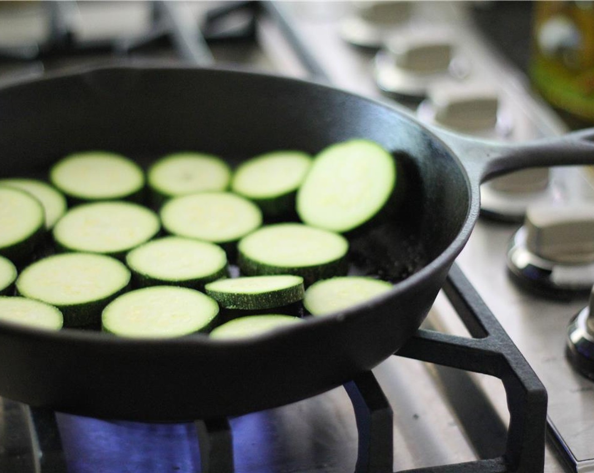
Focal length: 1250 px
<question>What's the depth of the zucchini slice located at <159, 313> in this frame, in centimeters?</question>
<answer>55.1cm</answer>
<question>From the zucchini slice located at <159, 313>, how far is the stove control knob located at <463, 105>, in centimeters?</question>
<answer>25.1cm</answer>
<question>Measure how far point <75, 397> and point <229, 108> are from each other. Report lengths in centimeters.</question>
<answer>26.5cm</answer>
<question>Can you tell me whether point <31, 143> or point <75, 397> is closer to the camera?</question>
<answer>point <75, 397></answer>
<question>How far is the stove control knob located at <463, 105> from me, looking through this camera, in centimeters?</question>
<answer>71.4cm</answer>
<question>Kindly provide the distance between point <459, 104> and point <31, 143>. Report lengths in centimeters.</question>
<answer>24.2cm</answer>
